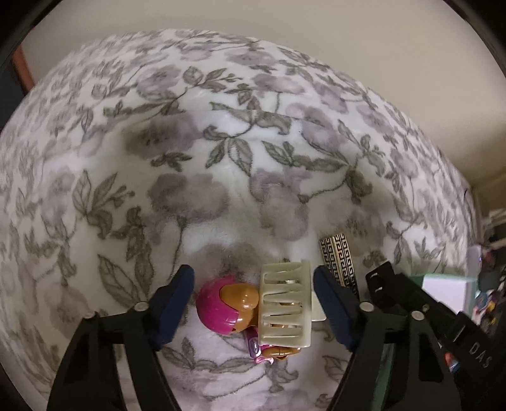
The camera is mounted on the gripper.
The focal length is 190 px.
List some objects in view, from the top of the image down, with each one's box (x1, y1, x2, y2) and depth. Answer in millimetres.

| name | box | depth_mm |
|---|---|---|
| black and gold patterned strip | [320, 233, 359, 298] | 136 |
| cream plastic hair clip | [258, 261, 312, 348] | 93 |
| pink and brown toy figure | [196, 275, 300, 363] | 101 |

